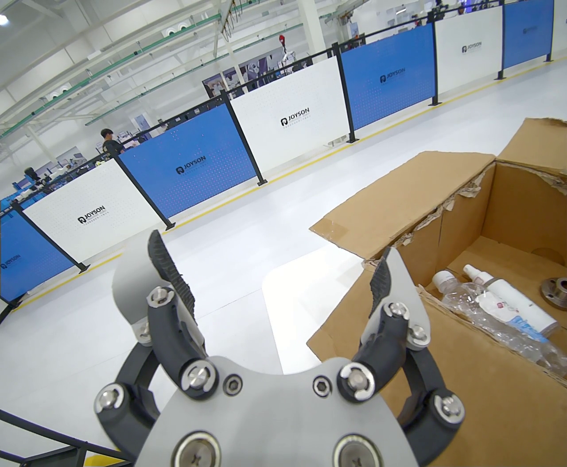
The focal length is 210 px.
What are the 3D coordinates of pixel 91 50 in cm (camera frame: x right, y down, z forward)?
(-593.6, -604.5, 607.8)

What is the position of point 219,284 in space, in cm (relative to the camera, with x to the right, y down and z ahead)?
(-43.3, 35.9, 163.4)

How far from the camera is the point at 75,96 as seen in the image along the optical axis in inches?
258.26

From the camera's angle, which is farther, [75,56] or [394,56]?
[75,56]

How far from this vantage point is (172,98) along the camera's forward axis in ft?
25.24

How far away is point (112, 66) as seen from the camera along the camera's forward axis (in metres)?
6.44

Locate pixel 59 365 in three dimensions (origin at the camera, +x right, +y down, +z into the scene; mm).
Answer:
(-1788, 1057, 1588)

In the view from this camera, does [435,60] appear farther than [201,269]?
Yes

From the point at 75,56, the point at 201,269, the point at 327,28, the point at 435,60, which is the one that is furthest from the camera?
the point at 327,28

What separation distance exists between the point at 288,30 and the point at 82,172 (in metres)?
8.50

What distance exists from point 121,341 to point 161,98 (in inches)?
356.13

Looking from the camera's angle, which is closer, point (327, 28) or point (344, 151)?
point (344, 151)

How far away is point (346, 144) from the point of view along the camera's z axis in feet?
9.53

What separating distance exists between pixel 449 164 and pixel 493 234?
0.18m

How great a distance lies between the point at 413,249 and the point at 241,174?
2693 mm

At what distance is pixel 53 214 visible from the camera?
2.52 meters

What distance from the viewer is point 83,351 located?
5.302 feet

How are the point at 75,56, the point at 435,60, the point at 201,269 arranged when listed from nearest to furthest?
the point at 201,269 → the point at 435,60 → the point at 75,56

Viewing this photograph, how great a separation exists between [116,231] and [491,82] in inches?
235.21

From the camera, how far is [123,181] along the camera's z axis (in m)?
2.53

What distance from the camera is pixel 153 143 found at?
7.896 ft

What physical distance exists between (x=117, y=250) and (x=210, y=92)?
24.692 ft

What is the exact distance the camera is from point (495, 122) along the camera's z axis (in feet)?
6.62
